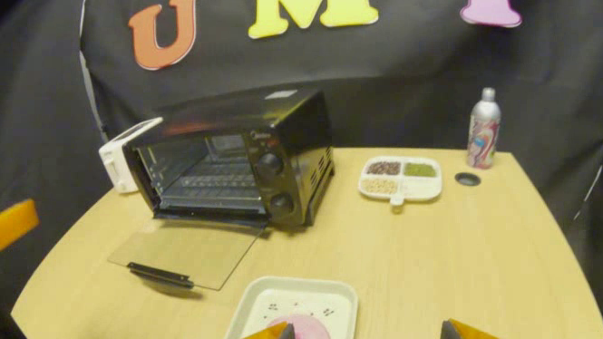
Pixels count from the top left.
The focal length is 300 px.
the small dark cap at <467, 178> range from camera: 20 in
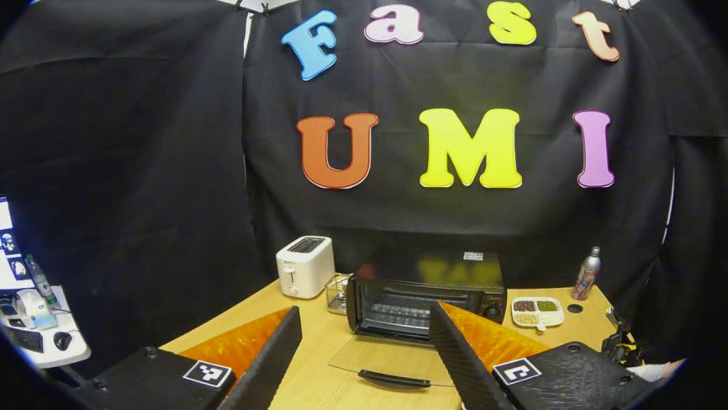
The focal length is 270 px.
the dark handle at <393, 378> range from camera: 15 in
